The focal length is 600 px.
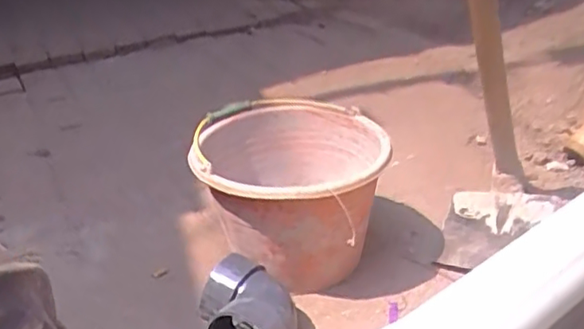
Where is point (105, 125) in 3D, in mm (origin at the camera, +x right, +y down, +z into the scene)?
(-421, -88, 1361)

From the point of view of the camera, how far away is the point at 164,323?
2.668 feet

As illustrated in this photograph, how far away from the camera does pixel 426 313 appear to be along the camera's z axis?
0.59m

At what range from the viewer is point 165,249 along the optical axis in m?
0.94

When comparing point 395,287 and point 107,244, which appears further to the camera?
point 107,244

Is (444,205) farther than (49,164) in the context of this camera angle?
No

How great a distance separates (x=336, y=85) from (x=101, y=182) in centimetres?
78.0

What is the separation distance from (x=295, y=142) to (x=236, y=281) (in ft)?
1.00

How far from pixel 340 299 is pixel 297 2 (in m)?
1.77

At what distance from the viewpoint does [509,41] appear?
156.9cm

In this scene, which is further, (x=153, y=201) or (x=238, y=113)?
(x=153, y=201)

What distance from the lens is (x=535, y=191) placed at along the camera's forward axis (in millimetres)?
997

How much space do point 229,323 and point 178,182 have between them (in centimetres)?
44.9

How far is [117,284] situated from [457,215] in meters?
0.54

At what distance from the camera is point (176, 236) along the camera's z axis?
97.0 centimetres

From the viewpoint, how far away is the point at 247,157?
3.032 ft

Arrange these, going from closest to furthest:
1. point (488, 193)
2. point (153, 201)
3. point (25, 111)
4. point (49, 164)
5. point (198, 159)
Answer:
1. point (198, 159)
2. point (488, 193)
3. point (153, 201)
4. point (49, 164)
5. point (25, 111)

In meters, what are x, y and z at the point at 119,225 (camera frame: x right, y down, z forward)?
(-0.297, 0.104, 1.041)

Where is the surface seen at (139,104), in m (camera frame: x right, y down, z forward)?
(-0.382, -0.150, 1.513)

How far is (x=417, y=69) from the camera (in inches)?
65.95

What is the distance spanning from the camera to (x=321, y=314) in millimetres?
818

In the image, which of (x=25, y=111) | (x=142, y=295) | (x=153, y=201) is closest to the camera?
(x=142, y=295)

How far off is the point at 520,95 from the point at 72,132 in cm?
96.6
